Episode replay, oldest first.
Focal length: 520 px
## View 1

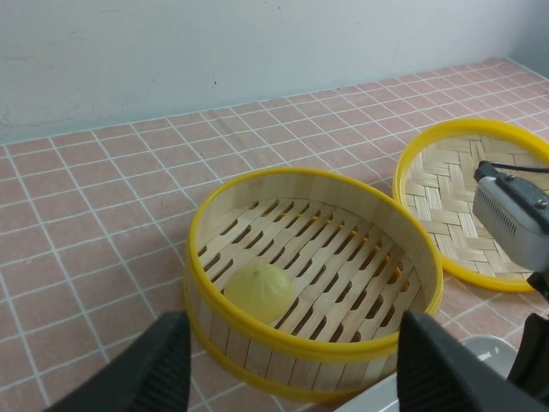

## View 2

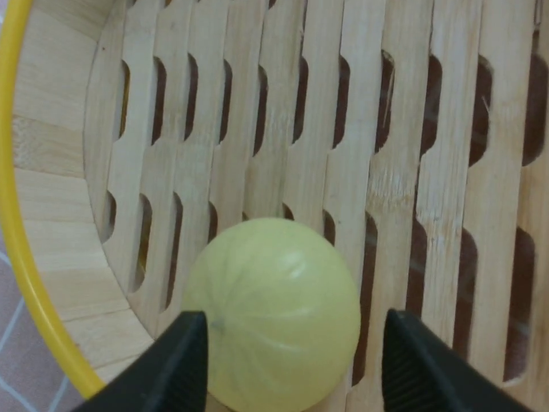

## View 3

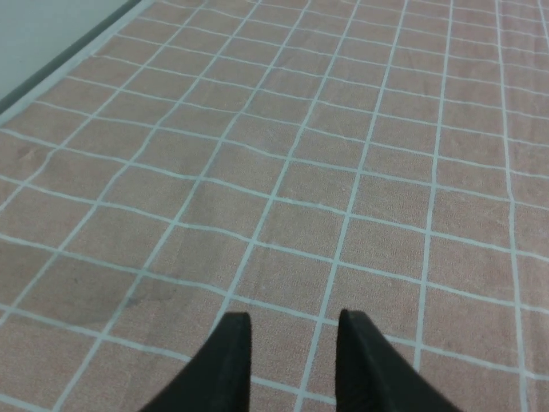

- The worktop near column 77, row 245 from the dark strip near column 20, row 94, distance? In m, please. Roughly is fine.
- About 0.18 m, straight-line.
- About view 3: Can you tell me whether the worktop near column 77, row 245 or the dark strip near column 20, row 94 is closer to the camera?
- Should be the worktop.
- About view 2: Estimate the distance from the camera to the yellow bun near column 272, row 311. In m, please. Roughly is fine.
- Maybe 0.14 m.
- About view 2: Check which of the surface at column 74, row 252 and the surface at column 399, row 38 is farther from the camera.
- Farther: the surface at column 74, row 252
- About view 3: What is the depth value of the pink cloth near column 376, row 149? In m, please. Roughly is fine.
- About 0.35 m.
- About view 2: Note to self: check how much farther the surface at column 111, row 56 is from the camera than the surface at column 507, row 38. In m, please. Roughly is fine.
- 0.05 m behind.
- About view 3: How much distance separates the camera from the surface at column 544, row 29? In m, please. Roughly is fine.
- 0.52 m or so.
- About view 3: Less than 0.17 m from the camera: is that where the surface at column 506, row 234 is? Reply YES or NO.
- NO.
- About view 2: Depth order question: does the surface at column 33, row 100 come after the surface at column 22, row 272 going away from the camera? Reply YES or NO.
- YES.
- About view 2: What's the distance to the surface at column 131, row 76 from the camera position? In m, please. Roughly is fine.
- Somewhere near 0.20 m.
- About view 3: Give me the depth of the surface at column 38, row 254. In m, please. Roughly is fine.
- About 0.26 m from the camera.
